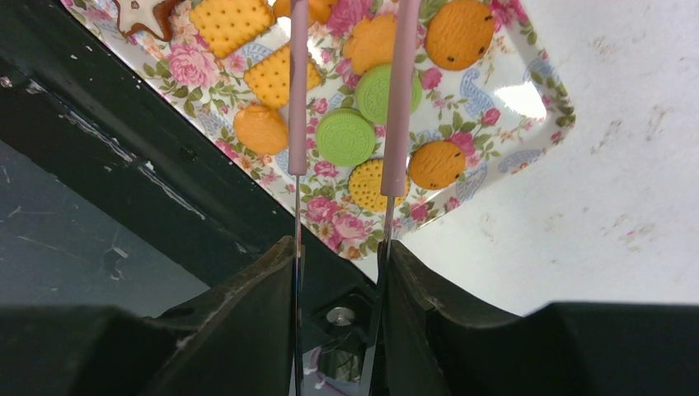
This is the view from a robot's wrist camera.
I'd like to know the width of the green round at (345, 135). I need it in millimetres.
about 44mm

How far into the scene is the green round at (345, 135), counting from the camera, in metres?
about 0.262m

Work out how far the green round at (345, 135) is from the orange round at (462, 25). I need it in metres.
about 0.104m

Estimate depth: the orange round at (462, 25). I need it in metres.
about 0.220m

